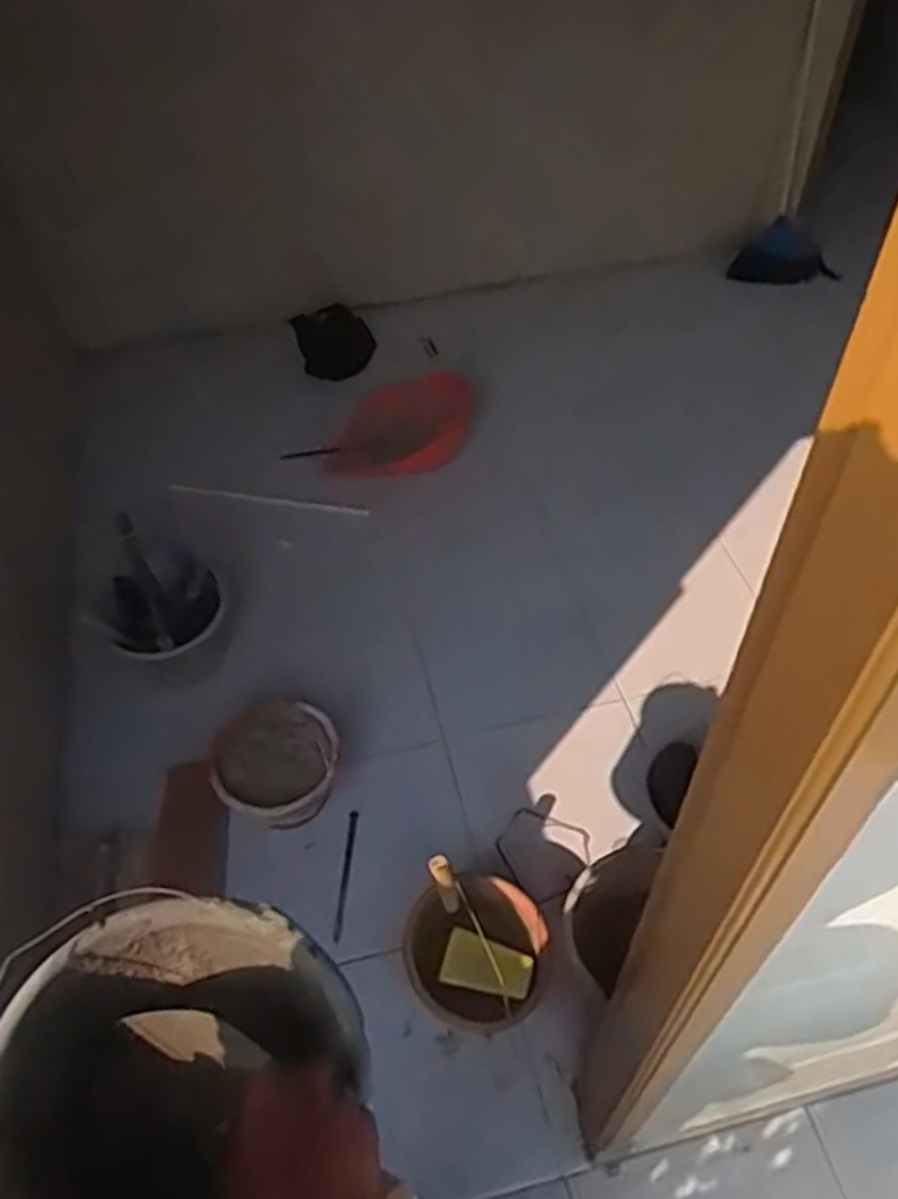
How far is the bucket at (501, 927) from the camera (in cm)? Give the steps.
Endpoints: (476, 872), (476, 1034)
Physical size ≈ 26.9 cm
Apparent size = 1034 − 872 = 162 px
Focal length ≈ 880 px
Depth = focal length × physical size ÷ apparent size = 880 × 26.9 ÷ 162 = 146.1 cm
